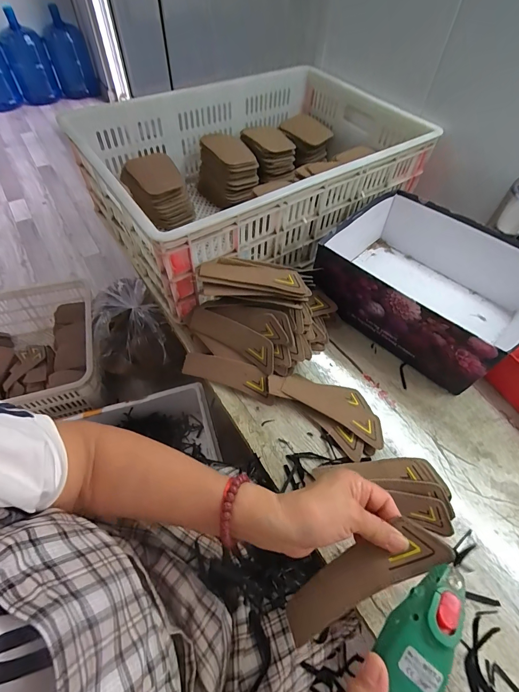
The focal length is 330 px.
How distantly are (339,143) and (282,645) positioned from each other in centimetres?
103.7

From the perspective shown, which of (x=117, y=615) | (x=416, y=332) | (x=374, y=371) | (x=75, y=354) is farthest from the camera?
(x=75, y=354)

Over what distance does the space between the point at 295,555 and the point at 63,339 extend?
110.7 centimetres

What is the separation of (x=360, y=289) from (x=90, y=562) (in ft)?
1.53

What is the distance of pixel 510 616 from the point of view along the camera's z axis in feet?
1.19

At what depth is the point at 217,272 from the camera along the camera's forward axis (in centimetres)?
50.3

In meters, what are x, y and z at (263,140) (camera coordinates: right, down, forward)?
(0.011, -0.540, 0.872)

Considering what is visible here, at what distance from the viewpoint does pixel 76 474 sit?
301mm

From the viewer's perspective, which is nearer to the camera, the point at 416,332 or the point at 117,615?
the point at 117,615

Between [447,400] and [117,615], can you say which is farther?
[447,400]

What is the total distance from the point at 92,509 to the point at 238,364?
267 millimetres

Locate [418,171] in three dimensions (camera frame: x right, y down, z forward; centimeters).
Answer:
(33.9, -37.2, 71.0)

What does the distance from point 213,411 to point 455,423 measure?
0.76m

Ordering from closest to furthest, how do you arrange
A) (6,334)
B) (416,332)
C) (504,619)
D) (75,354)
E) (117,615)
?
(117,615) < (504,619) < (416,332) < (75,354) < (6,334)

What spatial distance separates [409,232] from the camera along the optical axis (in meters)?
0.69

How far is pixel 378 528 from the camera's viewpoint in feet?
0.93

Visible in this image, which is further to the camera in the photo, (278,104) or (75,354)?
(75,354)

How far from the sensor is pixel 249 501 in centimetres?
28.3

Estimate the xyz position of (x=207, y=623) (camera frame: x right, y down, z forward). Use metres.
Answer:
(-0.048, 0.256, 0.307)

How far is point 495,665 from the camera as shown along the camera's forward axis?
0.34 meters

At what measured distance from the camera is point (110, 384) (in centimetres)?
101.2

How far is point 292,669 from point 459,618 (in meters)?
0.23

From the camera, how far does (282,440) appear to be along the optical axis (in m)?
0.47
